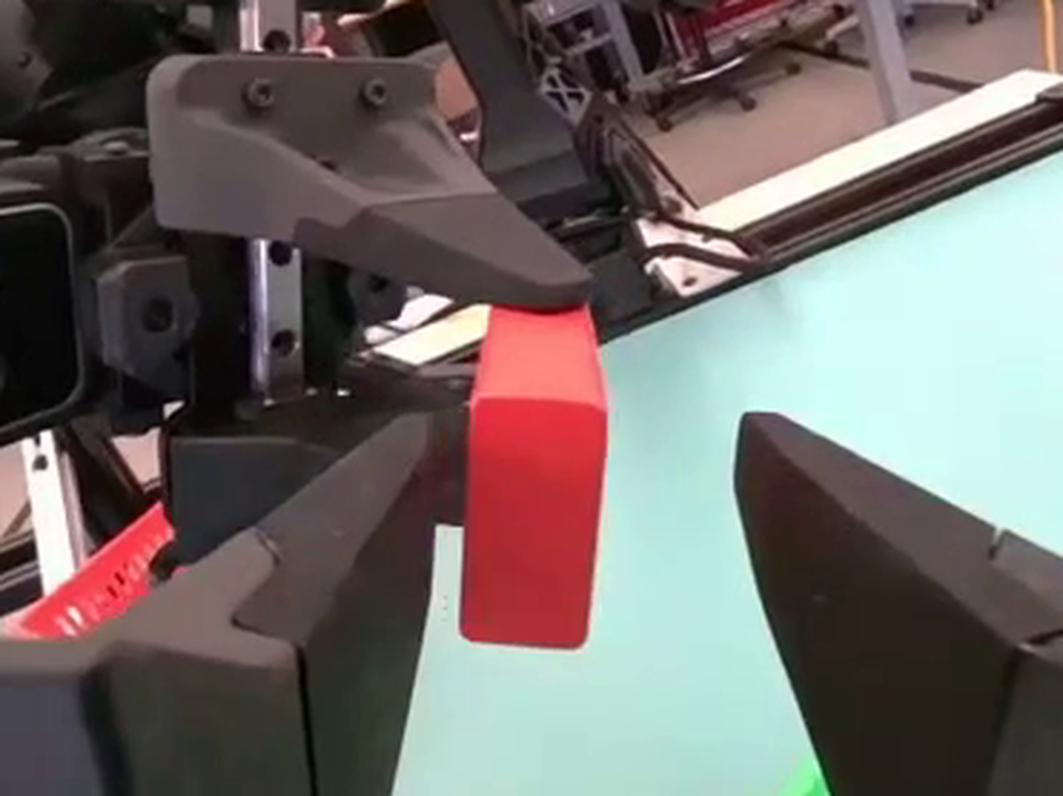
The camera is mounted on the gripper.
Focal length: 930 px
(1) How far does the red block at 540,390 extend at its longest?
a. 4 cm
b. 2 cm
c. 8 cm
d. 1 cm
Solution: a. 4 cm
